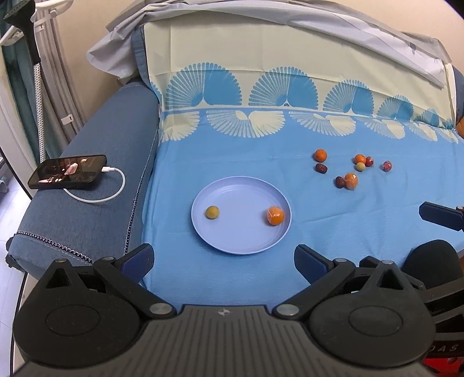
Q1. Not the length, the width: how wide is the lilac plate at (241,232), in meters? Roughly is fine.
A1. 0.20 meters

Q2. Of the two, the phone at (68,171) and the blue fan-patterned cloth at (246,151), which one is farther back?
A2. The blue fan-patterned cloth

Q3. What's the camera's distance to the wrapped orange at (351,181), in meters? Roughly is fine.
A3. 0.47 meters

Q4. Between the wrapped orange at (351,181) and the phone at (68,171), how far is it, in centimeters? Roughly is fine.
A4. 61 centimeters

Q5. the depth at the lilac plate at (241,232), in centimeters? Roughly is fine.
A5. 41 centimeters

